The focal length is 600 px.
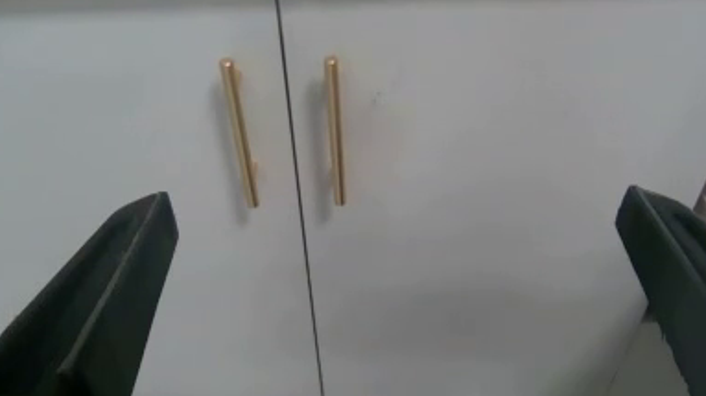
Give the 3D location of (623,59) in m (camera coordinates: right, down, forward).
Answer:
(0.199, -0.102, 0.442)

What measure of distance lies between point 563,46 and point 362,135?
0.534 feet

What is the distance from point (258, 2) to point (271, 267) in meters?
0.265

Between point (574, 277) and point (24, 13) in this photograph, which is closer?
point (24, 13)

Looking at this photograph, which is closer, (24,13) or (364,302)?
(24,13)

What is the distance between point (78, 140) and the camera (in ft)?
1.573

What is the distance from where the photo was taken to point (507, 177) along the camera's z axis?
0.513 meters

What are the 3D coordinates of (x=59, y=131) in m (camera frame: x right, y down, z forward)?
(-0.233, -0.053, 0.474)

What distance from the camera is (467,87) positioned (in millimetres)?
454

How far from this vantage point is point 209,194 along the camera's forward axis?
0.518 meters

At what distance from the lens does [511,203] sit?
53.2 cm

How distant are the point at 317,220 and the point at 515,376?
35.5cm

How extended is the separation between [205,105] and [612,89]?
1.024 feet

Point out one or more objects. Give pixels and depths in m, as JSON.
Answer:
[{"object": "cabinet doors", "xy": [507, 174], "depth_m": 0.510}]

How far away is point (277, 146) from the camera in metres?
0.485

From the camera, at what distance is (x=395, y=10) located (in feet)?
1.356

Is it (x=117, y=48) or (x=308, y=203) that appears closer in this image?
(x=117, y=48)

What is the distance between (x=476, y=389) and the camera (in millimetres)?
736
